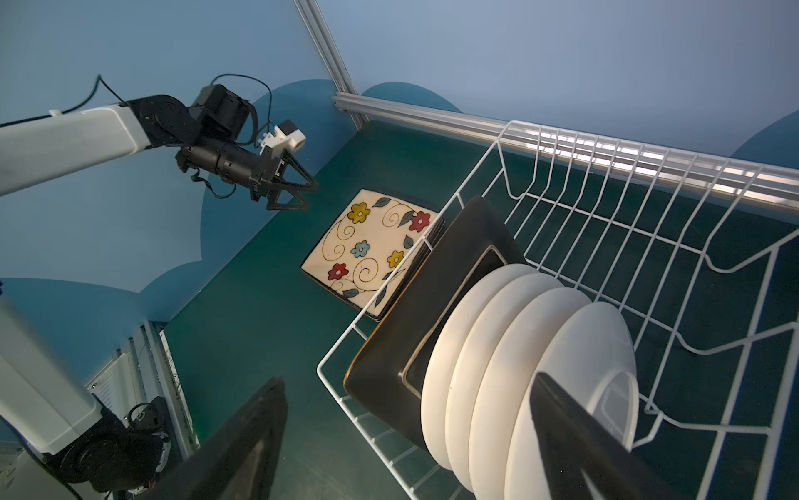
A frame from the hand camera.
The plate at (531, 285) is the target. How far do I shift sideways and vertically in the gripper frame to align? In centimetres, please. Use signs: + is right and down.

[11.4, 6.1]

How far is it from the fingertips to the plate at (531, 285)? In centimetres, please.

19.1

